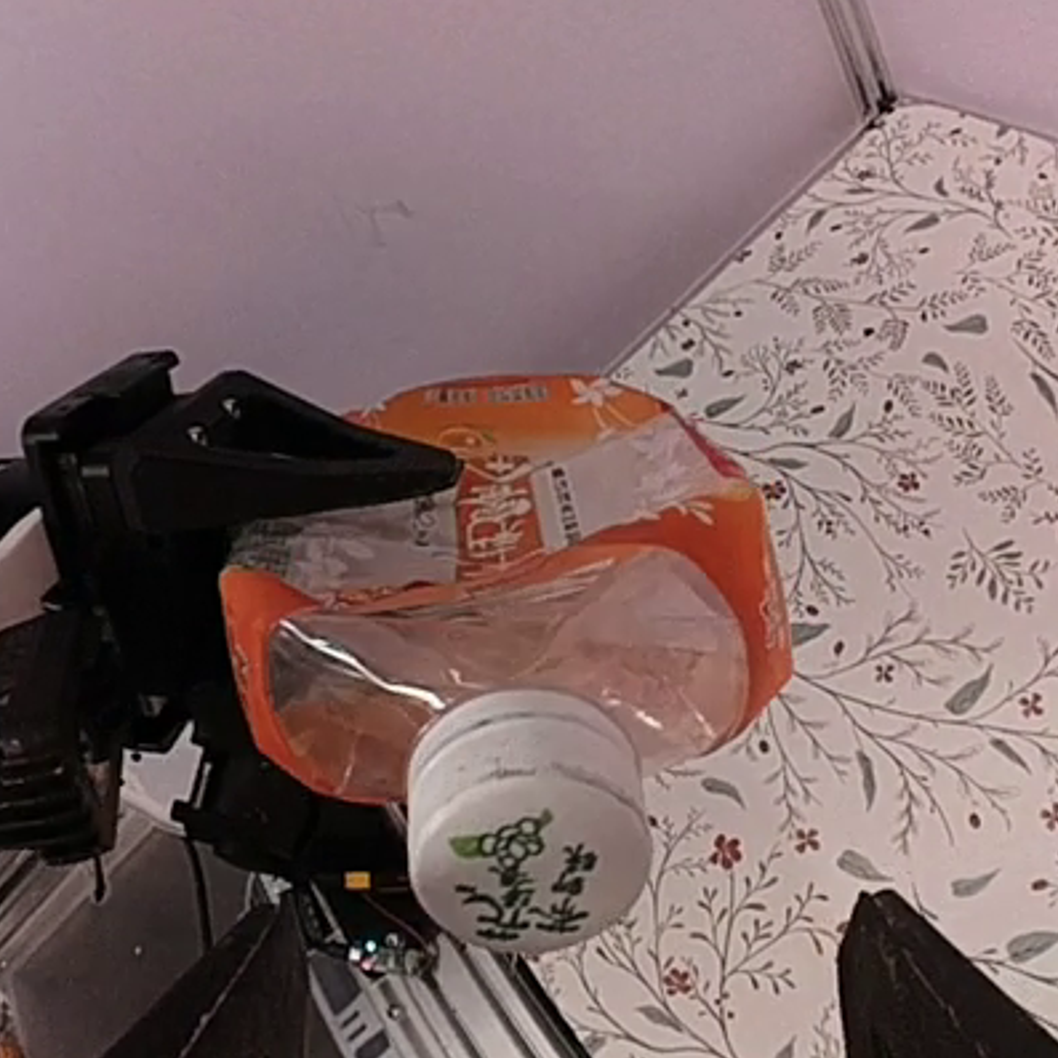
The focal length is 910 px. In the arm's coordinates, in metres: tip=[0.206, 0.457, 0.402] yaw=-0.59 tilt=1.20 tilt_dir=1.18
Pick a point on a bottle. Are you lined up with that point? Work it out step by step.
Bottle: at (507, 582)
Going straight down, the gripper lands at: (594, 954)
Error right in the image: about -0.020 m
Error up in the image: about 0.068 m
Image right, in the arm's axes = (cos(yaw), sin(yaw)) = (cos(-0.59), sin(-0.59)) = (0.831, -0.556)
Image up, in the arm's axes = (-sin(yaw), cos(yaw)) = (0.556, 0.831)
Move = error right * image right + error up * image up = -0.020 * (0.831, -0.556) + 0.068 * (0.556, 0.831) = (0.021, 0.068) m
Goal = tip + move = (0.206, 0.457) + (0.021, 0.068) = (0.227, 0.525) m
Length of the move = sqrt(0.021^2 + 0.068^2) = 0.071 m
Lined up (within 0.02 m)? 0.071 >= 0.02, so no
